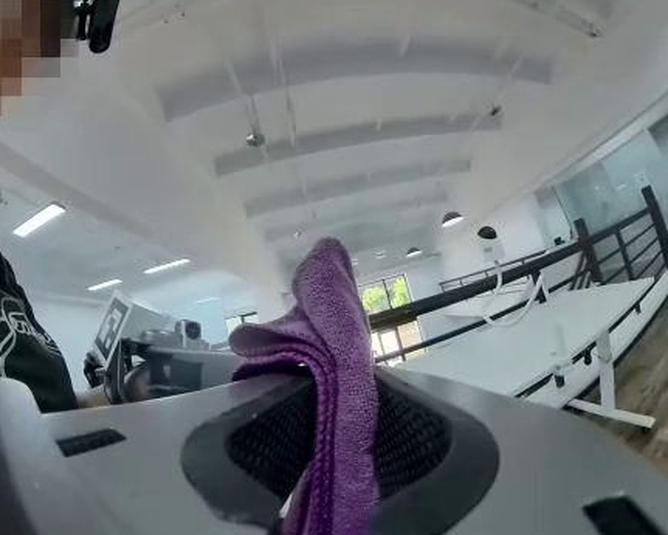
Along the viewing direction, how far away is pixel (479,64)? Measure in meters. 2.325 meters
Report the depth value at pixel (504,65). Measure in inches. 90.4 inches
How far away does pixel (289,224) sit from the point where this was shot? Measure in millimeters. 6009 millimeters
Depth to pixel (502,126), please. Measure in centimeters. 393.0 centimeters
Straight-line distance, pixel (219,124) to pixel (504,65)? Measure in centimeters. 437.1 centimeters
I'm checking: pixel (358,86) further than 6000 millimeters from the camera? no
